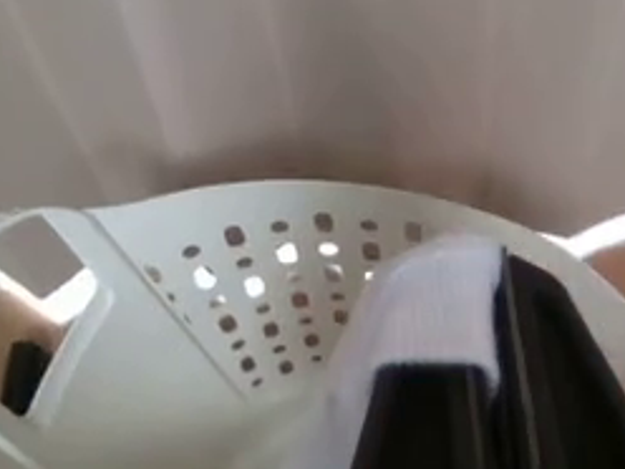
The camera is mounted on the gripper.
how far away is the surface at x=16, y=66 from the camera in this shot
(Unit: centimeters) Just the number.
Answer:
76.0
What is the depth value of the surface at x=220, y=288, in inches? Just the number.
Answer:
26.7
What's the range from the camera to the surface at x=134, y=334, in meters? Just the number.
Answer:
0.642
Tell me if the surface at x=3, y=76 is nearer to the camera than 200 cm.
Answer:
yes
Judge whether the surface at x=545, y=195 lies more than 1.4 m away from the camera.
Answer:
no
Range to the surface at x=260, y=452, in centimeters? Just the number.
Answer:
78.5
